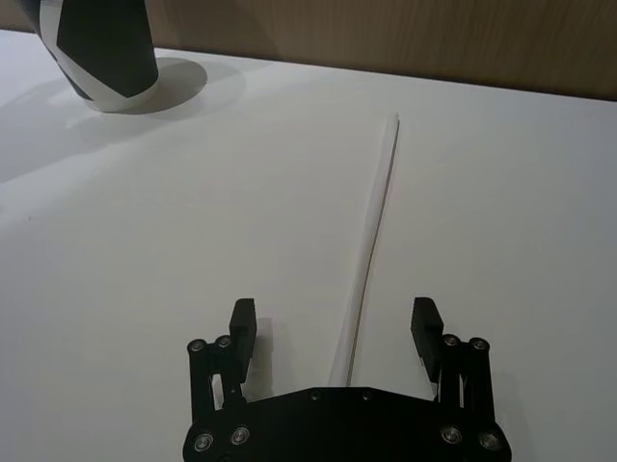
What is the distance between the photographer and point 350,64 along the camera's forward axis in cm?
34.3

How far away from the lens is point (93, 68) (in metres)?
0.269

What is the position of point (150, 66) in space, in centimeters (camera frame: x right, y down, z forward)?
(-12.6, -13.0, 29.7)

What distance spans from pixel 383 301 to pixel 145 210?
155 millimetres

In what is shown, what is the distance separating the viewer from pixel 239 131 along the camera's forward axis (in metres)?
0.288

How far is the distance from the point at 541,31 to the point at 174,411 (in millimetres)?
350

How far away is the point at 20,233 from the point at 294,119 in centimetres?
19.8

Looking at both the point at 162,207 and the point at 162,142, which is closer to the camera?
the point at 162,207

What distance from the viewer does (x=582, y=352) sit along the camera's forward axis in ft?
0.588

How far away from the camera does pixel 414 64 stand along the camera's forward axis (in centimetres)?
33.0

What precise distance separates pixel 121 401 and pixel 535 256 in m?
0.226

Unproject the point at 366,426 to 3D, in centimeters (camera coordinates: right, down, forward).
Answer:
(1.6, 5.5, 10.6)

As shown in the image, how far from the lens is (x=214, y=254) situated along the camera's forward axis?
0.707 feet

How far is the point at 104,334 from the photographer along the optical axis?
185 millimetres

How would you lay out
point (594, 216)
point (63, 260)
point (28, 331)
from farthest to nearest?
point (594, 216) → point (63, 260) → point (28, 331)

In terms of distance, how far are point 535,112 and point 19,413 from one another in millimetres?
383

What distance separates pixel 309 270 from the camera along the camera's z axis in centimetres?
20.9

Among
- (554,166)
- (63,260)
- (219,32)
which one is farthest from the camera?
(219,32)

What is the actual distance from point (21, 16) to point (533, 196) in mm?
510

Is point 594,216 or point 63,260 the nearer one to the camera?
point 63,260

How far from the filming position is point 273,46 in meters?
0.350

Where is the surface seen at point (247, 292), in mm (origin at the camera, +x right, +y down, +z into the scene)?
(-33, 32, 201)
